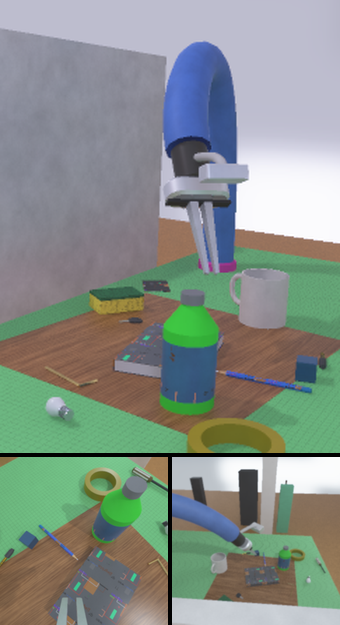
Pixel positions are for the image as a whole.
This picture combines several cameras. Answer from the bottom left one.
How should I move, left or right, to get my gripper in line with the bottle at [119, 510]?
Right

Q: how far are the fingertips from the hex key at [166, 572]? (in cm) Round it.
26 centimeters

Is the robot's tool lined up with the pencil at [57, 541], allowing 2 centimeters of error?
No

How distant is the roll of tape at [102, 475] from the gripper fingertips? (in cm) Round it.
37 centimeters

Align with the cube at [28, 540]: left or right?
Left

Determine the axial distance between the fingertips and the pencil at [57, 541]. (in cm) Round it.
17 centimeters

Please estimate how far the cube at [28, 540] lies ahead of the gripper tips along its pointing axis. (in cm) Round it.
15 centimeters

